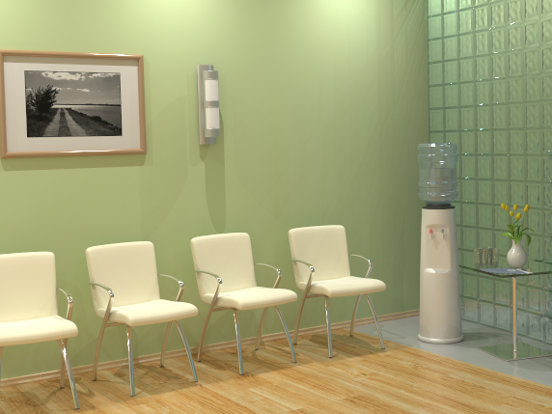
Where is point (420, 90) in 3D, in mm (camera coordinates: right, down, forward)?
(1257, -1017, 7387)

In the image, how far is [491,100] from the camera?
6729 mm

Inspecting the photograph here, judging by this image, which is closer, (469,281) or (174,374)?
(174,374)

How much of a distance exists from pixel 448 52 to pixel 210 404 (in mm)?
3709

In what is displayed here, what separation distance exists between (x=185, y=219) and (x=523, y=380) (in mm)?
2597

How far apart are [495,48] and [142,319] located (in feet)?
11.4

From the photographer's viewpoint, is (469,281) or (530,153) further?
(469,281)

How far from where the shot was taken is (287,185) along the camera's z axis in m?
6.72

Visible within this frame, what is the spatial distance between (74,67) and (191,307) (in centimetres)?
180

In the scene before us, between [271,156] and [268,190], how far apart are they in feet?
0.86

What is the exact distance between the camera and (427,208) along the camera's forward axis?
6.43 metres

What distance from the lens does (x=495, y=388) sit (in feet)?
17.2

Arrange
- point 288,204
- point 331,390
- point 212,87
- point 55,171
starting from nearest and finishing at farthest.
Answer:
1. point 331,390
2. point 55,171
3. point 212,87
4. point 288,204

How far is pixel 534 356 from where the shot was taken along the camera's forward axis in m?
5.92

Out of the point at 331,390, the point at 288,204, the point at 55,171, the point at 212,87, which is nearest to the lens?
the point at 331,390

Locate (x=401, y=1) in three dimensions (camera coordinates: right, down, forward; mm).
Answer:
(1076, -1757, 7232)

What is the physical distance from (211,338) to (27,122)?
81.6 inches

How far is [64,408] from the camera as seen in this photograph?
5.14 metres

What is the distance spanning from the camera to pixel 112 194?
5.98 m

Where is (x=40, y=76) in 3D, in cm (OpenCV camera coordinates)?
(-155, -86, 567)

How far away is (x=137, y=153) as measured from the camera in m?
6.04

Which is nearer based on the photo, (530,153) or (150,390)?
(150,390)

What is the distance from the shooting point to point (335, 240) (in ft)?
21.9
